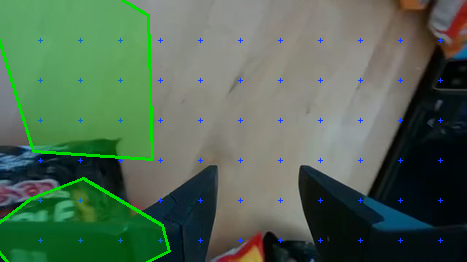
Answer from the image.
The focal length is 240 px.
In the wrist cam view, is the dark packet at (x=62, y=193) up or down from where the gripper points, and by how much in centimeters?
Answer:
down by 2.3 cm
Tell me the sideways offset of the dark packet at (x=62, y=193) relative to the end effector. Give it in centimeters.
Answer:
left by 11.0 cm
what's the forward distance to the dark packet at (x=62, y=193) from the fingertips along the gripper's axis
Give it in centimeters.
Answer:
about 1.7 cm
